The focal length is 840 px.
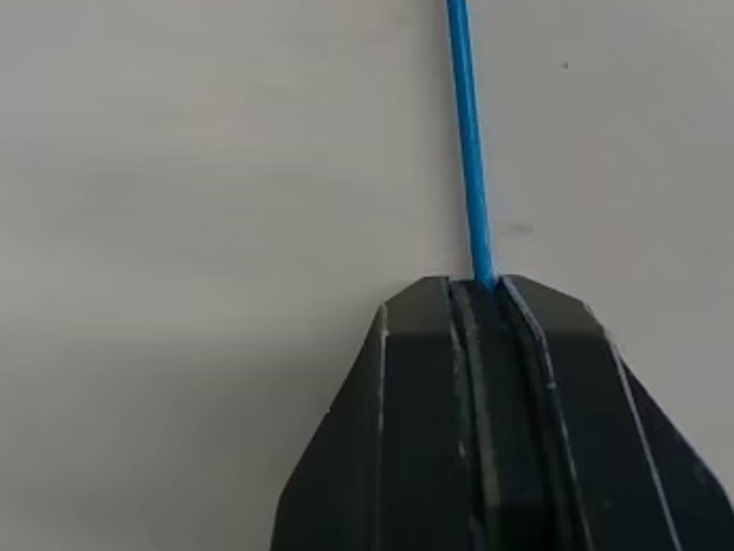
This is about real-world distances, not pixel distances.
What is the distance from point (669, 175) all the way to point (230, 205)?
0.06m

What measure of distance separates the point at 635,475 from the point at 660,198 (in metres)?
0.05

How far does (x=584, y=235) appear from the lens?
10.4cm

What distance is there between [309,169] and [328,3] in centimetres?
2.1

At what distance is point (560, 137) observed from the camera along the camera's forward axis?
106 mm

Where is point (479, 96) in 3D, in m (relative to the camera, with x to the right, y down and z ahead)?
(0.015, -0.023, 0.107)

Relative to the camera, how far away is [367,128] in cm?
10.3

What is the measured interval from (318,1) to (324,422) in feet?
0.19

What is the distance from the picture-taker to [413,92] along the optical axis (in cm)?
10.3

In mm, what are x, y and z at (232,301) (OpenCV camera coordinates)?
(-16, 3, 102)

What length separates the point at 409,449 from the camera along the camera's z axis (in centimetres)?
6.2

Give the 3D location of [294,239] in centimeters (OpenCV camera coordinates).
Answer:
(-0.9, -0.4, 10.2)

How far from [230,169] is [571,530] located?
0.06m

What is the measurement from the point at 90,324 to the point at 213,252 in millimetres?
16

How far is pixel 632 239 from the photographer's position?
104 millimetres

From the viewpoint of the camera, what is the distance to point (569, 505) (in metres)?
0.06

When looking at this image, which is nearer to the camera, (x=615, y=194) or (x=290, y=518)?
(x=290, y=518)

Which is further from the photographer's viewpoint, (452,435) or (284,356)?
(284,356)

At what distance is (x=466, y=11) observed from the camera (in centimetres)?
10.8

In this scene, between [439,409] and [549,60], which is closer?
[439,409]

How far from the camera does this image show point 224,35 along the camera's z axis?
105mm
